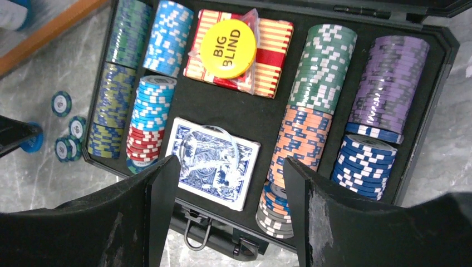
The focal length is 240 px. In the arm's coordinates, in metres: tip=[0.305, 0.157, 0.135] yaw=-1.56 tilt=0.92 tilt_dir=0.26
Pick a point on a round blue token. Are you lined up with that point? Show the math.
Round blue token: pixel (32, 144)
Going straight down, the gripper lands at: (259, 154)
Offset right in the picture ~ -0.386 m
Offset up in the picture ~ 0.001 m
Picture right, in the arm's axes = (cos(yaw), sin(yaw)) = (cos(-1.56), sin(-1.56)) = (0.011, -1.000)
Picture up, in the arm's axes = (-sin(yaw), cos(yaw)) = (1.000, 0.011)
Move = offset right * picture right + offset up * picture up = -0.386 * (0.011, -1.000) + 0.001 * (1.000, 0.011) = (-0.003, 0.386) m
New position = tip + move = (0.305, 0.157) + (-0.003, 0.386) = (0.302, 0.543) m
Distance to move = sqrt((-0.003)**2 + 0.386**2) = 0.386 m
Lined up (within 0.02 m)? 0.386 >= 0.02, so no
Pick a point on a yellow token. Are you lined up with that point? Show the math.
Yellow token: pixel (228, 48)
Going straight down, the gripper lands at: (259, 154)
Offset right in the picture ~ -0.021 m
Offset up in the picture ~ 0.089 m
Picture right, in the arm's axes = (cos(yaw), sin(yaw)) = (cos(-1.56), sin(-1.56)) = (0.011, -1.000)
Picture up, in the arm's axes = (-sin(yaw), cos(yaw)) = (1.000, 0.011)
Move = offset right * picture right + offset up * picture up = -0.021 * (0.011, -1.000) + 0.089 * (1.000, 0.011) = (0.089, 0.022) m
New position = tip + move = (0.305, 0.157) + (0.089, 0.022) = (0.394, 0.179) m
Distance to move = sqrt(0.089**2 + 0.022**2) = 0.092 m
Lined up (within 0.02 m)? 0.092 >= 0.02, so no
